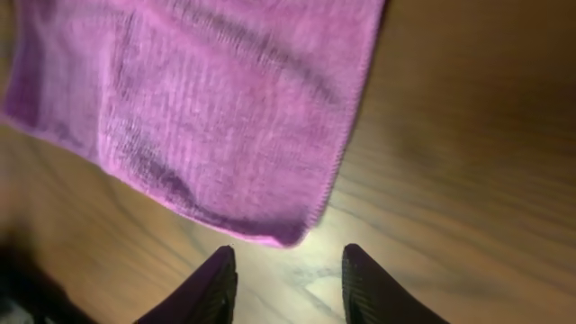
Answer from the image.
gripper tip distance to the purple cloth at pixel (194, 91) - 13.7 centimeters
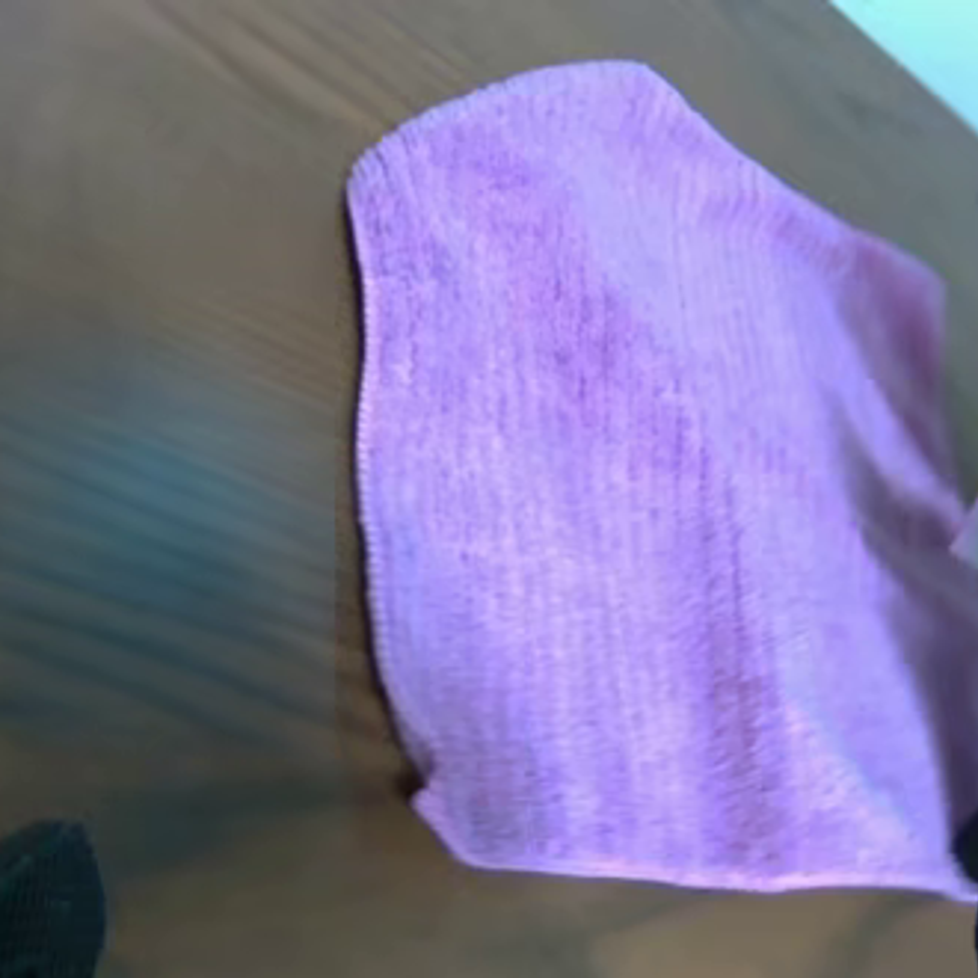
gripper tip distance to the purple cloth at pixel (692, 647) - 19.4 centimeters
